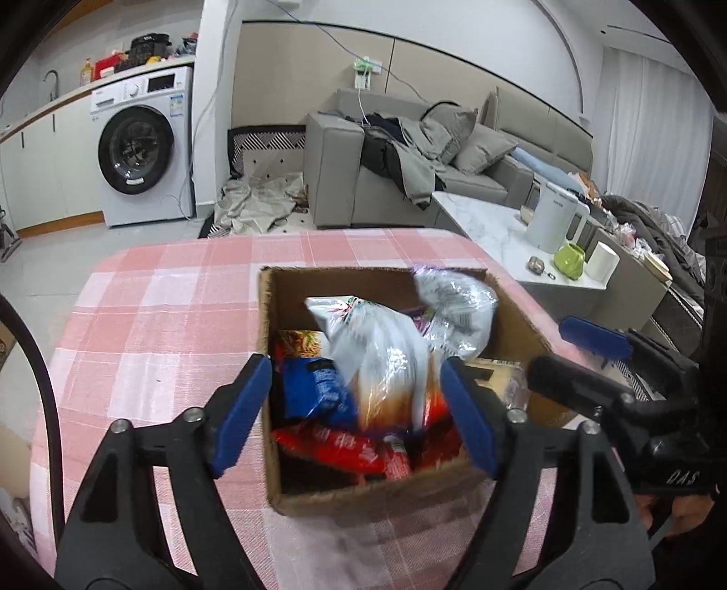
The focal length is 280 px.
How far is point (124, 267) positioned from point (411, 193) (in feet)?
4.127

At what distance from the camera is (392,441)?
0.150 meters

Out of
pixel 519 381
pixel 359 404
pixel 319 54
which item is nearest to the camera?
pixel 359 404

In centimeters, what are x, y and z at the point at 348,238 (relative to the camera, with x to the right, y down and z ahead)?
(-1.6, -8.1, 50.6)

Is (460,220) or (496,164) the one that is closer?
(460,220)

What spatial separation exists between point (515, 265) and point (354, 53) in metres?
1.857

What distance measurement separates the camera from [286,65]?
149.2 centimetres

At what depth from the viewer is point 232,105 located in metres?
1.584

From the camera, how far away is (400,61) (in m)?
1.621

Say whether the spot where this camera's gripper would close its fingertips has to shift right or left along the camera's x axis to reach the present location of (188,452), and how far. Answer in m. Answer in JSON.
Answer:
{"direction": "left", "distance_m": 0.043}

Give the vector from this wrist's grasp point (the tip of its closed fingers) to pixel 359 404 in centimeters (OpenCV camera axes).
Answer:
(0.2, 3.1, 1.1)

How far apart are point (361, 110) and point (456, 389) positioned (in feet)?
6.501

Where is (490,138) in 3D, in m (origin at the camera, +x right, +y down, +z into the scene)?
(0.949, -1.029, 1.647)

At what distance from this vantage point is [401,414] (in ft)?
0.477

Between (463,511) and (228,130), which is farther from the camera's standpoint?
(228,130)

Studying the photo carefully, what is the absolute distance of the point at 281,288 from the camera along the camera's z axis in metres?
0.219

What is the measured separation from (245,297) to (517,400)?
0.319 m

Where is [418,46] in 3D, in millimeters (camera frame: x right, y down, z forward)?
(477, -1830, 1550)

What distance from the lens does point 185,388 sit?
223 mm

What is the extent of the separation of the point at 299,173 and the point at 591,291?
1.995 meters

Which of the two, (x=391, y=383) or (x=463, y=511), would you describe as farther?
(x=463, y=511)

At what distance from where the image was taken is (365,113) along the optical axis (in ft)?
5.578

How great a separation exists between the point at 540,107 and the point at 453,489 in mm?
3157

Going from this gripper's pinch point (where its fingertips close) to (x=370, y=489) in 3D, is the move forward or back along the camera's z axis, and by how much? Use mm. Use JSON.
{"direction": "back", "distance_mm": 31}

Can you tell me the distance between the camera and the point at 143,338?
0.253m

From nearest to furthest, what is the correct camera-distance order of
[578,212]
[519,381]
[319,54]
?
[519,381] < [578,212] < [319,54]

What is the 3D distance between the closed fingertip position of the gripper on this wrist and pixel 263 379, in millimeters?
48
